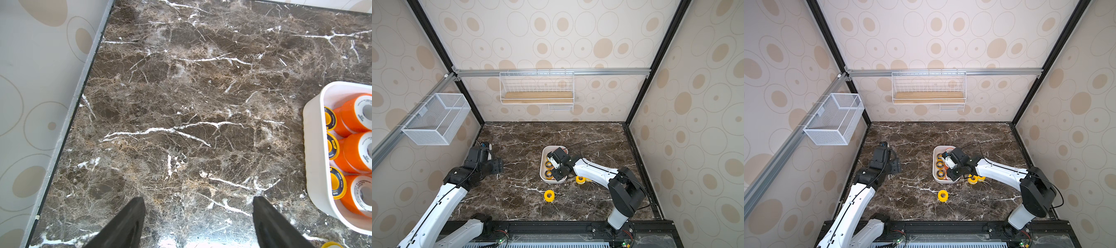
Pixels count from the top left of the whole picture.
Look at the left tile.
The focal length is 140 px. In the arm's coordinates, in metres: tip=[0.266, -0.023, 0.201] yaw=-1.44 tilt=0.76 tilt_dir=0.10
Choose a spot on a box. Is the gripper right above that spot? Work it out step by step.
Box: at (312, 150)
Spot straight below the gripper: (194, 180)
Gap right in the image ≈ 0.231 m
Gap up in the image ≈ 0.054 m
Image right, in the arm's axes = (cos(yaw), sin(yaw)) = (cos(-1.44), sin(-1.44)) = (0.130, -0.991)
Image up, in the arm's axes = (-sin(yaw), cos(yaw)) = (0.991, 0.130)
Move = gap right × image right + gap up × image up = 0.231 × (0.130, -0.991) + 0.054 × (0.991, 0.130) = (0.084, -0.222) m
Goal = tip + move = (0.266, -0.023) + (0.084, -0.222) = (0.350, -0.245) m
Length of the move = √(0.084² + (-0.222)²) = 0.237 m
Lined up (within 0.02 m)? 0.237 ≥ 0.02, so no
